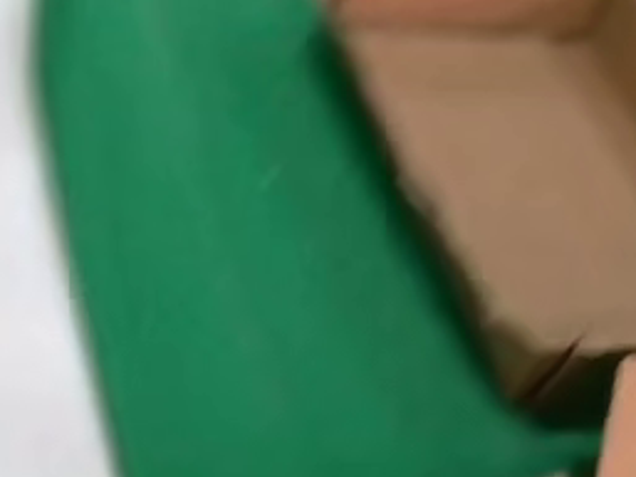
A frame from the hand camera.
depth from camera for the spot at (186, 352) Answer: 372 mm
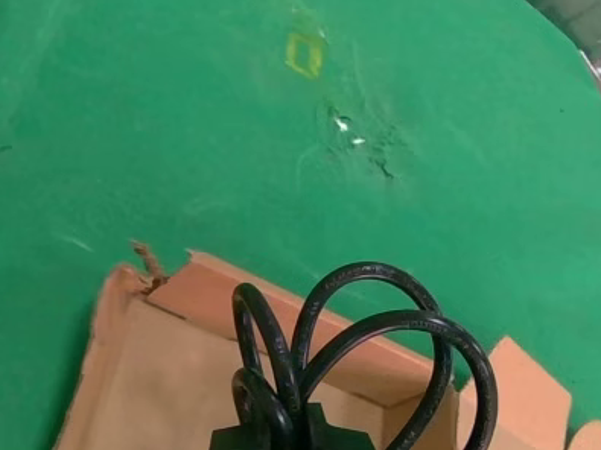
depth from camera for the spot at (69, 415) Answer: 226 mm
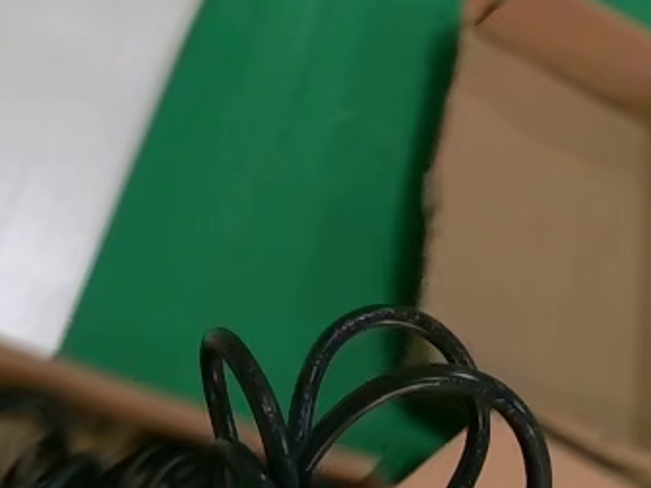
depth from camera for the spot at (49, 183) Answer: 345 mm
